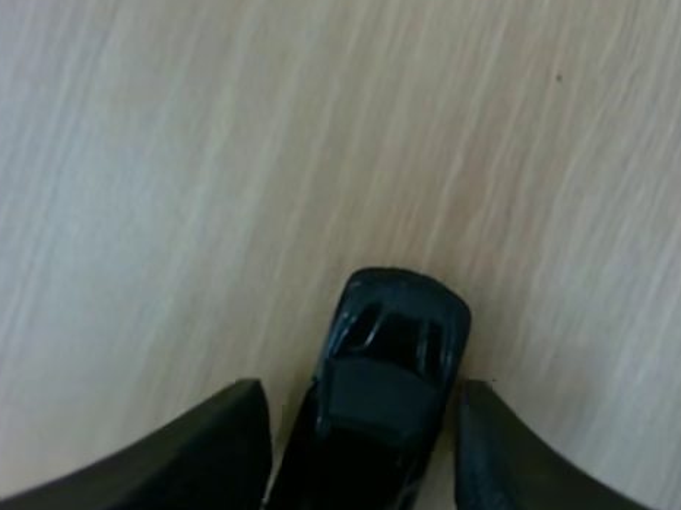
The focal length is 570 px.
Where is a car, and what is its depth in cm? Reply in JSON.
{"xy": [382, 364], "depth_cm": 11.0}
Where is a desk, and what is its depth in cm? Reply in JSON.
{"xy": [627, 110], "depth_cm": 12.7}
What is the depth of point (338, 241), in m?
0.126
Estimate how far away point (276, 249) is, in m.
0.126
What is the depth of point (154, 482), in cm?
7.1
